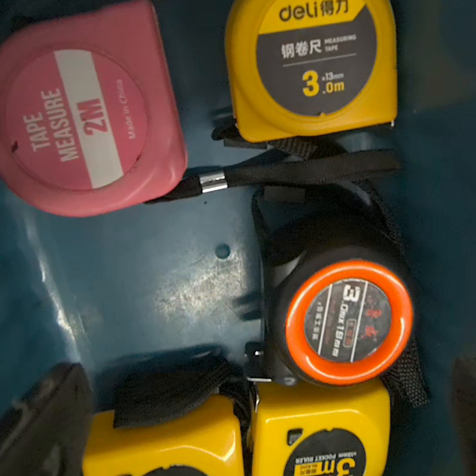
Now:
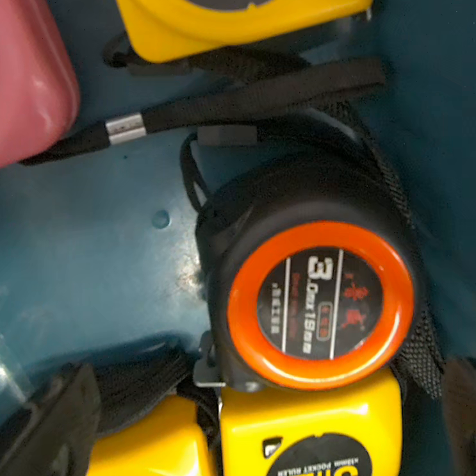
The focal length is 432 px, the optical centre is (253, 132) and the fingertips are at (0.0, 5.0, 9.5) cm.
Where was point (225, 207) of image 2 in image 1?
[284, 245]
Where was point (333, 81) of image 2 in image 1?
[365, 164]
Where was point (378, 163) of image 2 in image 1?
[387, 222]
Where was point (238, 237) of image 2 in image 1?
[297, 267]
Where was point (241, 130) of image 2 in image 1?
[294, 191]
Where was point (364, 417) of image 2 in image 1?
[363, 418]
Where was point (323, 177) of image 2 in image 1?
[356, 229]
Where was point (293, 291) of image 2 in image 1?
[331, 308]
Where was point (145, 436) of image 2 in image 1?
[196, 422]
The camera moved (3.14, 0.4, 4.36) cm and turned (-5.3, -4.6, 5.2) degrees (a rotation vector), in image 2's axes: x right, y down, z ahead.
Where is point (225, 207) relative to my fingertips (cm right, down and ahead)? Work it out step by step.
Same point in image 1: (284, 245)
Lens distortion: small
Without the rotation = (284, 245) rotated by (5.3, 4.6, -5.2) degrees = (326, 199)
Disparity in x = 326 - 225 = 101 px
Pixels from centre = 326 - 253 = 73 px
Depth = (focal length × move right - pixels from centre × move ahead) / disparity = (432 × 3.14 - 73 × 4.36) / 101 = (1356.48 - 318.28) / 101 = 1038.2 / 101 = 10.3 cm
Right of the camera = (x - centre x) × depth / focal length = (225 - 253) × 10.3 / 432 = -0.7 cm
Down from the camera = (y - centre y) × depth / focal length = (207 - 132) × 10.3 / 432 = 1.8 cm
Offset = (right, down, depth) - fingertips = (-0.7, 1.8, 10.3) - (0.0, 5.0, 9.5) = (-0.7, -3.2, 0.8) cm
If I closed now, would that point be between the fingertips? no
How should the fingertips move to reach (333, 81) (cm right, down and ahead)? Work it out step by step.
Same point in image 1: (365, 164)
Lens distortion: small
Without the rotation = (365, 164) rotated by (5.3, 4.6, -5.2) degrees = (403, 112)
Disparity in x = 403 - 333 = 70 px
Pixels from centre = 403 - 253 = 150 px
Depth = (focal length × move right - pixels from centre × move ahead) / disparity = (432 × 3.14 - 150 × 4.36) / 70 = (1356.48 - 654) / 70 = 702.48 / 70 = 10.0 cm
Right of the camera = (x - centre x) × depth / focal length = (333 - 253) × 10.0 / 432 = 1.9 cm
Down from the camera = (y - centre y) × depth / focal length = (81 - 132) × 10.0 / 432 = -1.2 cm
Offset = (right, down, depth) - fingertips = (1.9, -1.2, 10.0) - (0.0, 5.0, 9.5) = (1.9, -6.2, 0.5) cm
If I closed now, would that point be between the fingertips? no
